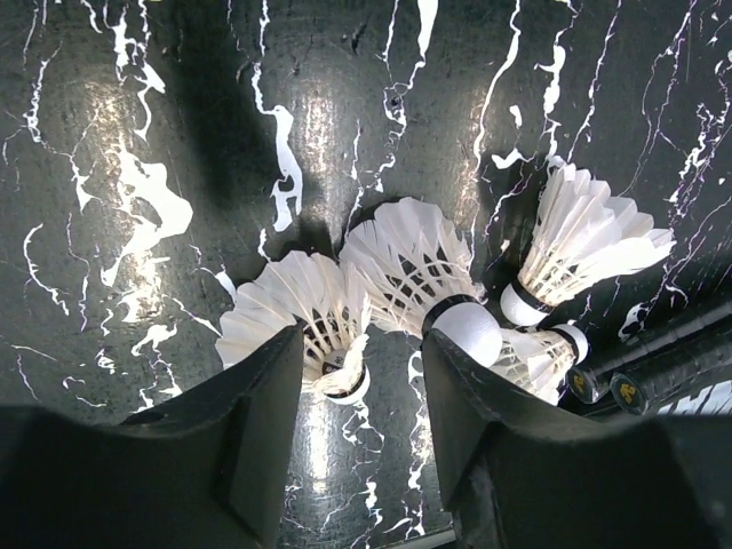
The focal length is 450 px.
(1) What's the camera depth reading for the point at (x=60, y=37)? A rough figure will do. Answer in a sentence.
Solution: The depth is 6 in.
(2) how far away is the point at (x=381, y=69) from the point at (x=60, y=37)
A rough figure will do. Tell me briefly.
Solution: Approximately 4 in.
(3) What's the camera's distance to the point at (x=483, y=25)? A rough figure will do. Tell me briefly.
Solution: Roughly 7 in.
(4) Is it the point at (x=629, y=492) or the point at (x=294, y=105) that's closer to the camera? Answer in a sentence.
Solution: The point at (x=629, y=492) is in front.
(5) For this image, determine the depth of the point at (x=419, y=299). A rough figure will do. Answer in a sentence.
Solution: It's roughly 7 in from the lens.
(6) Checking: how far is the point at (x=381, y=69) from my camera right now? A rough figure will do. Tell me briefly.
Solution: 7 in from the camera.
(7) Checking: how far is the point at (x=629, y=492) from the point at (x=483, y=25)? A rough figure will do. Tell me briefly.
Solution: Around 8 in, point to point.
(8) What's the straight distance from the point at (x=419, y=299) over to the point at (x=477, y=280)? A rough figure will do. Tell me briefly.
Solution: Approximately 3 in.
